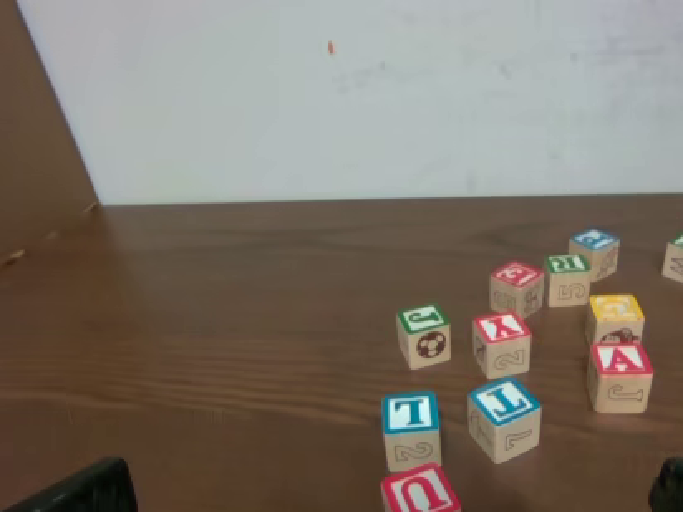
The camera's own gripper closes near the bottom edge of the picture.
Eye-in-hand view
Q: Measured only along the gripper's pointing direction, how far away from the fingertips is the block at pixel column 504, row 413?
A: about 0.161 m
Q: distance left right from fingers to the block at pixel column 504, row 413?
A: right: 0.062 m
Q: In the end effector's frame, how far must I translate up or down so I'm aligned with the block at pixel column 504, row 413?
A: down: 0.109 m
